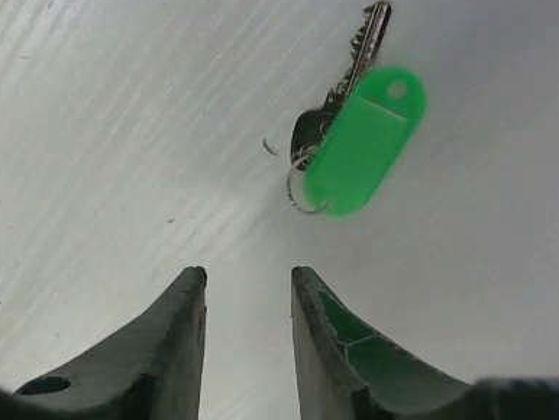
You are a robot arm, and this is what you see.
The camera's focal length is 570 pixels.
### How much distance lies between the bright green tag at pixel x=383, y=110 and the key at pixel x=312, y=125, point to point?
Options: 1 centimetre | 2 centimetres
2 centimetres

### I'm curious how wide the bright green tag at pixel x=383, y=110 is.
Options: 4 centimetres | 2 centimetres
2 centimetres

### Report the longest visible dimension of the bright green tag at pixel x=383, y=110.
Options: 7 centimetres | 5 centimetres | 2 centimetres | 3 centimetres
5 centimetres

